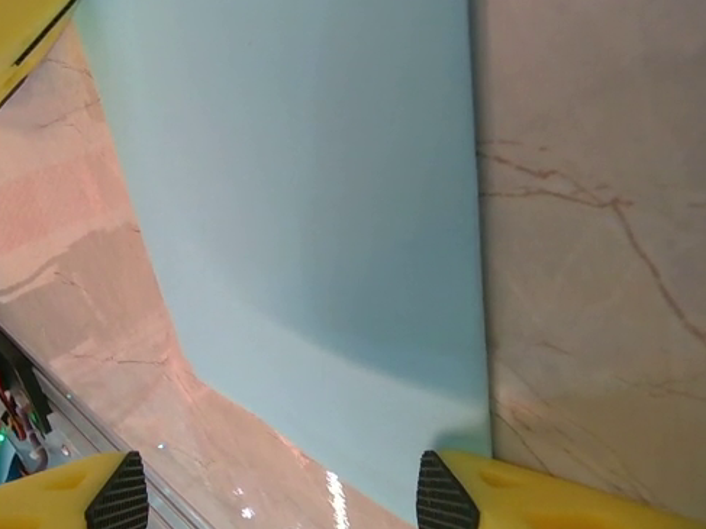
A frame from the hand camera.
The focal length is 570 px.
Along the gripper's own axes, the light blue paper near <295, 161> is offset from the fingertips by 0 centimeters to the right, 5 centimeters up and 2 centimeters forward.
